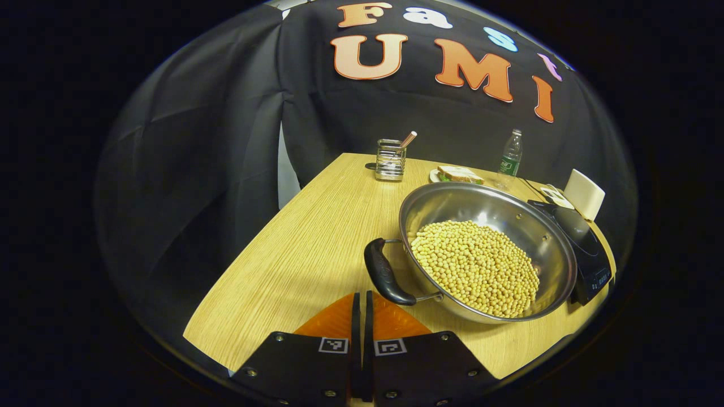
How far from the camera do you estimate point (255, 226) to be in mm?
679

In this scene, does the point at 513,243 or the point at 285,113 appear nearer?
the point at 513,243

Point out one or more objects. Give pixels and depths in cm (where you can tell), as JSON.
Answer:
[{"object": "wide stainless-steel pot", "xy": [487, 254], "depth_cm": 22.5}, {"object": "clear water bottle", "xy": [511, 154]}, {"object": "plate", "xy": [434, 176], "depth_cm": 50.3}, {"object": "wire utensil holder", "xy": [391, 159]}, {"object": "pale wood-grain worktop", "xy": [305, 249], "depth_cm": 24.9}, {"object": "flat black induction cooktop", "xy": [587, 254]}]

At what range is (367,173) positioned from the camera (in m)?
0.518

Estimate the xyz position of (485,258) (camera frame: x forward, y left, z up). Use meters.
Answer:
(0.219, -0.186, -0.089)

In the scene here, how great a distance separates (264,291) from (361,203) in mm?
261

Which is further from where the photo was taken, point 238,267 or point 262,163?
point 262,163

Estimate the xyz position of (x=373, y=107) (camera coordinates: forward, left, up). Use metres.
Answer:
(0.639, -0.041, 0.459)

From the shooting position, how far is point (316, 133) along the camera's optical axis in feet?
2.434

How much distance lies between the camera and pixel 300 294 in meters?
0.179

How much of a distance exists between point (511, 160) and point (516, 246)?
13.08 inches

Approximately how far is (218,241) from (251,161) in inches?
14.79

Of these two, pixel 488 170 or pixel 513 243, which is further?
pixel 488 170

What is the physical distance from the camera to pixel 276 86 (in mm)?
528

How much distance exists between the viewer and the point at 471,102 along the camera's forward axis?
51.4 centimetres

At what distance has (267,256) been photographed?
0.227m

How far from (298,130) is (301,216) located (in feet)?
1.856

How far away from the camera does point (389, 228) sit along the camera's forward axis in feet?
1.005
